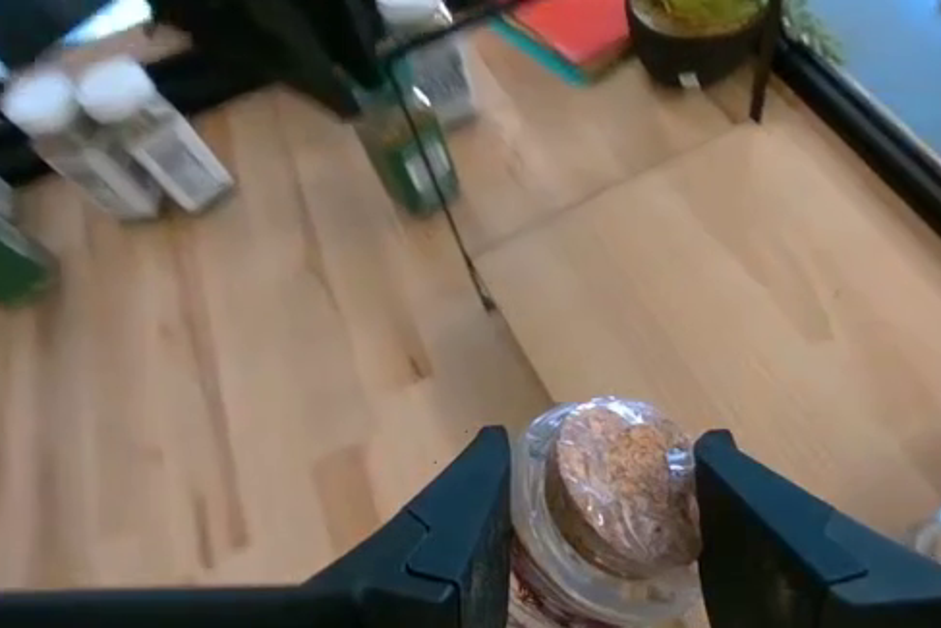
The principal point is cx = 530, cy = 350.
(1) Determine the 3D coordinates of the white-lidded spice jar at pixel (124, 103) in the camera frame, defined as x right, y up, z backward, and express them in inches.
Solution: (-10.5, 6.2, -15.6)
